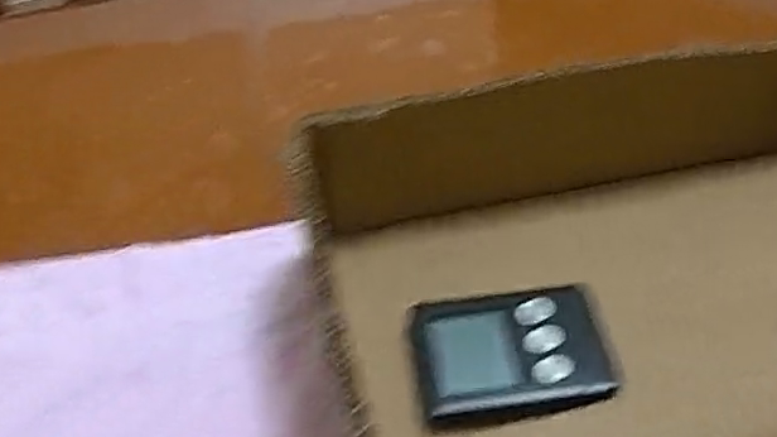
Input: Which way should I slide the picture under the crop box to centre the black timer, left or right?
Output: left
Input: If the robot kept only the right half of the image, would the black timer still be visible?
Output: yes
